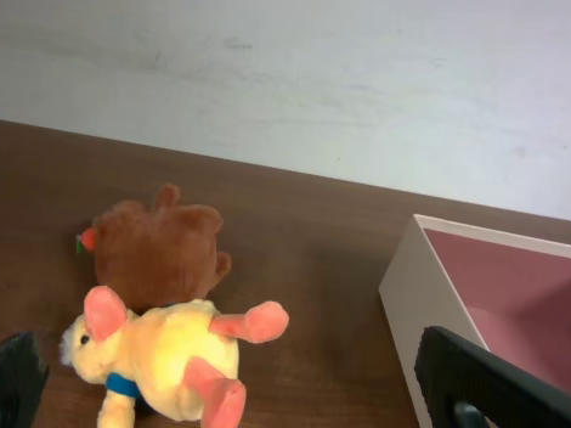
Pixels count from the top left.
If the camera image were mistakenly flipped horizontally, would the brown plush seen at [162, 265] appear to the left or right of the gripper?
right

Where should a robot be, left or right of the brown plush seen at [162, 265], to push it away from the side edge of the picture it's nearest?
left

